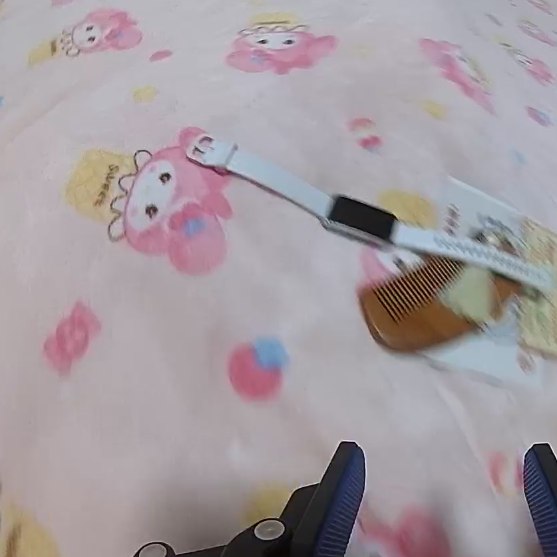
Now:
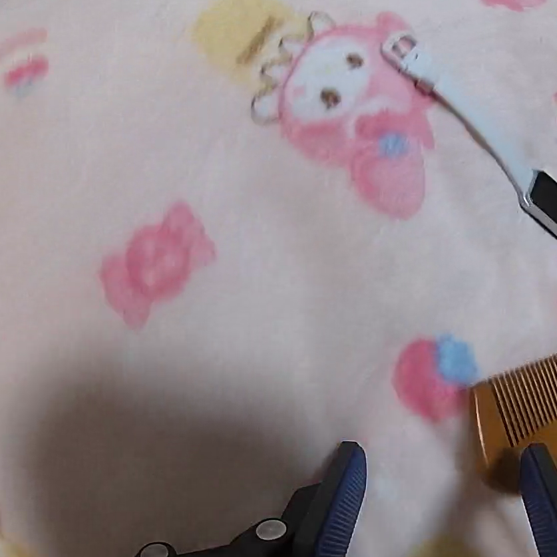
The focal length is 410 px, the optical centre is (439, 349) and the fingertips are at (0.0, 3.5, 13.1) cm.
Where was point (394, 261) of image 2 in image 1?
[208, 301]
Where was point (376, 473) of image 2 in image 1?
[228, 442]
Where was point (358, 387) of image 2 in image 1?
[202, 387]
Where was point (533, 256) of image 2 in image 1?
[333, 263]
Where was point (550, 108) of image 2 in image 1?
[343, 138]
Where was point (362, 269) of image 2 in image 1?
[188, 312]
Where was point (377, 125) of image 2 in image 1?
[182, 217]
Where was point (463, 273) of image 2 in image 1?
[267, 293]
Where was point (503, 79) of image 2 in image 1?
[294, 132]
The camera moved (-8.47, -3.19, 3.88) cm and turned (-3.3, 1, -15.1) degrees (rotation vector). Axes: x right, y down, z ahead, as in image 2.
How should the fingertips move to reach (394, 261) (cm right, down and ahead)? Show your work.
Match in image 1: (208, 301)
Lens distortion: too large to triangulate
Estimated depth ~ 12.4 cm
Right of the camera = (x - centre x) * depth / focal length = (394 - 439) * 12.4 / 410 = -1.4 cm
Down from the camera = (y - centre y) * depth / focal length = (261 - 349) * 12.4 / 410 = -2.7 cm
From the fingertips = (right, down, depth) - fingertips = (-1.4, -2.7, 12.4) - (0.0, 3.5, 13.1) = (-1.4, -6.2, -0.7) cm
Between the fingers? no
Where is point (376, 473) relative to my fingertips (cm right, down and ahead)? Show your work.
Match in image 1: (228, 442)
Lens distortion: too large to triangulate
Estimated depth ~ 11.2 cm
Right of the camera = (x - centre x) * depth / focal length = (376 - 439) * 11.2 / 410 = -1.7 cm
Down from the camera = (y - centre y) * depth / focal length = (473 - 349) * 11.2 / 410 = 3.4 cm
From the fingertips = (right, down, depth) - fingertips = (-1.7, 3.4, 11.2) - (0.0, 3.5, 13.1) = (-1.7, -0.1, -1.9) cm
Between the fingers? yes
